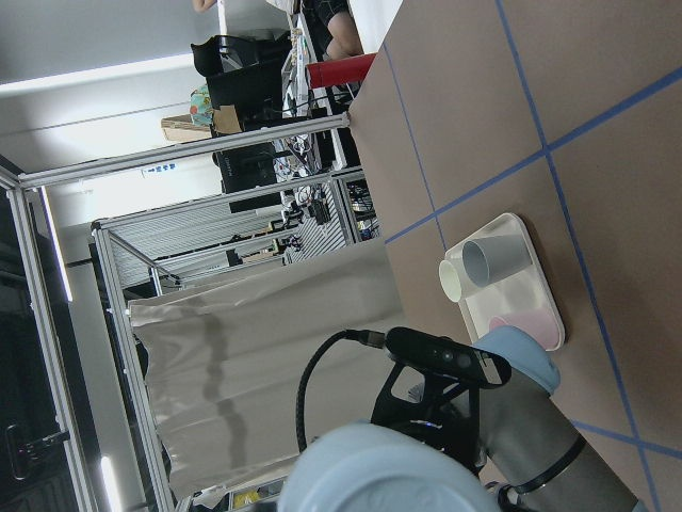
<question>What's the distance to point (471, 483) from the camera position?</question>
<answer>0.290 m</answer>
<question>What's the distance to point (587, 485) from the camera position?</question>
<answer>0.406 m</answer>
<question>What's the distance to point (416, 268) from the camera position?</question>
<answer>1.240 m</answer>
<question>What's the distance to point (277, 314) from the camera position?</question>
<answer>1.916 m</answer>
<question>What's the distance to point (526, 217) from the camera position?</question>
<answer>0.741 m</answer>
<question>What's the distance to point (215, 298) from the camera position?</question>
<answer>1.862 m</answer>
